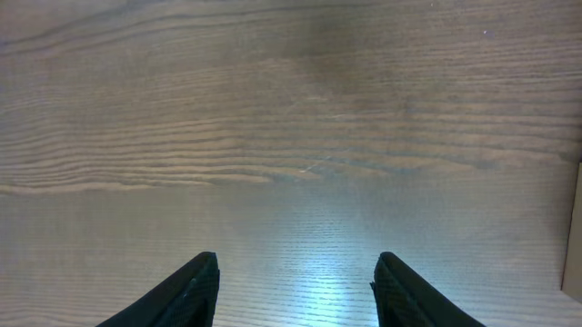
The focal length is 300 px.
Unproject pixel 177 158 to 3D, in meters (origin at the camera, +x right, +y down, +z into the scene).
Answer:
(-0.145, -0.007, 0.371)

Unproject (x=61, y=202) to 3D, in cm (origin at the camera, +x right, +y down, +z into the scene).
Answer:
(-31.9, 5.2, 40.2)

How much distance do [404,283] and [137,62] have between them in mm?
415

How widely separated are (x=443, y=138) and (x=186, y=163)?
0.301 m

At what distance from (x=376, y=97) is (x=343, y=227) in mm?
151

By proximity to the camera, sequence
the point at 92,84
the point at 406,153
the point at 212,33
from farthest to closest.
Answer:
1. the point at 92,84
2. the point at 212,33
3. the point at 406,153

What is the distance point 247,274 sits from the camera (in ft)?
1.171

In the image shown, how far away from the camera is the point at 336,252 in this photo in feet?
1.110

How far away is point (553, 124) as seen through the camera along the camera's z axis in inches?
11.76

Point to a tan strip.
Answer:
(575, 237)

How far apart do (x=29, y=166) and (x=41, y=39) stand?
17.8cm

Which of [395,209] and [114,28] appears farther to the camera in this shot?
[114,28]

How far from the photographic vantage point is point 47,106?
0.405 metres

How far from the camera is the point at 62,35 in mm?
399

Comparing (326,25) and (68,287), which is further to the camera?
(68,287)

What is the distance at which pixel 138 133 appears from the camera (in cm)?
38.0

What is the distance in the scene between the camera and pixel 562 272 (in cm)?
29.9

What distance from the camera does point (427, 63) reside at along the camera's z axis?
1.047 feet
